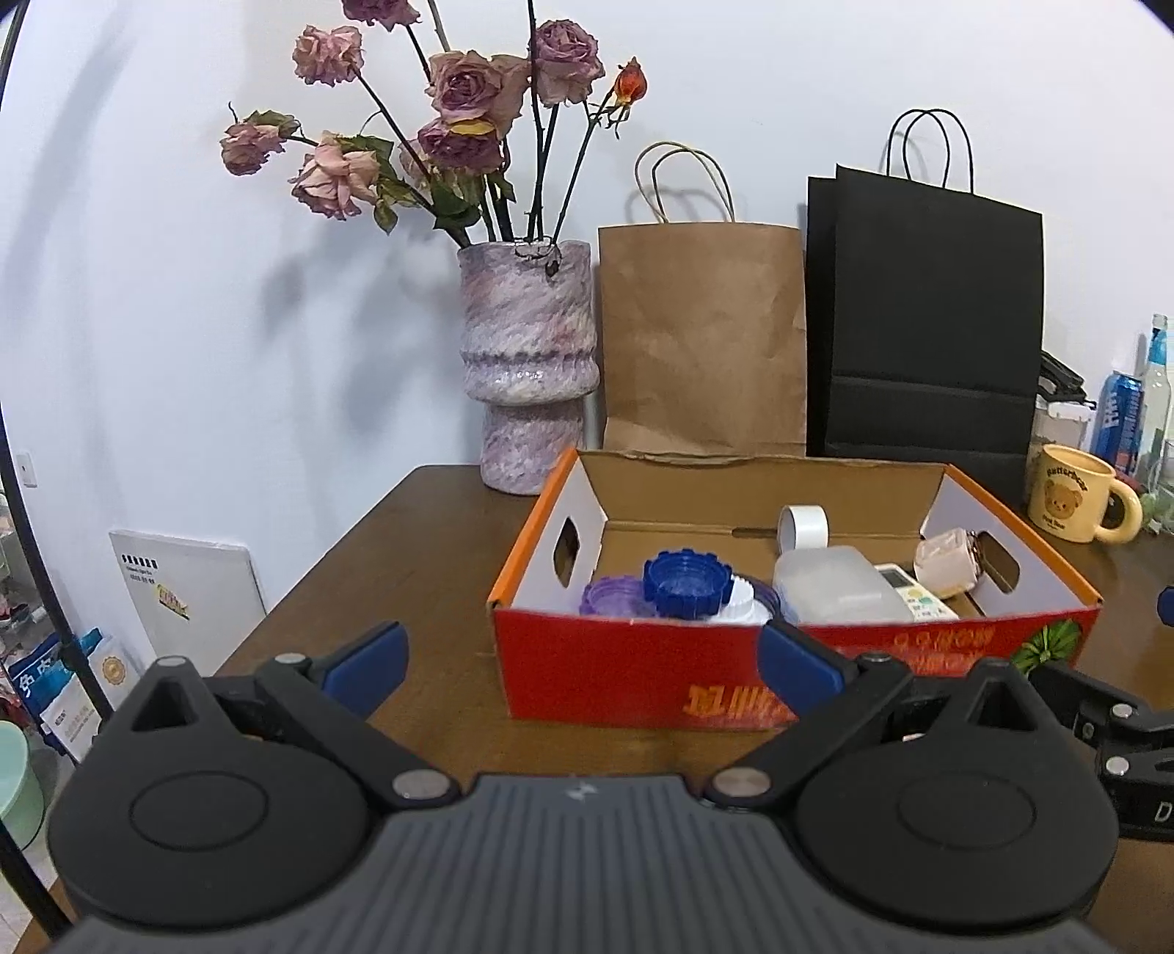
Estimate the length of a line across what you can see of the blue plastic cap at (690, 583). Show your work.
True size ≈ 5.2 cm
Opposite edges: (643, 578), (731, 589)
Apparent size = √((731 − 643)² + (589 − 578)²) = 89 px
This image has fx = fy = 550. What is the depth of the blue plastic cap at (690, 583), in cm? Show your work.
Depth = focal length × true size ÷ apparent size = 550 × 5.2 ÷ 89 = 32.1 cm
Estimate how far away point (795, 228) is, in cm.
47.2
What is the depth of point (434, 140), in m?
0.338
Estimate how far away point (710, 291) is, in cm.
49.6
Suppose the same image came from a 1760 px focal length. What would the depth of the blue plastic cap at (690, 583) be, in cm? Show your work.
Depth = focal length × true size ÷ apparent size = 1760 × 5.2 ÷ 89 = 102.8 cm
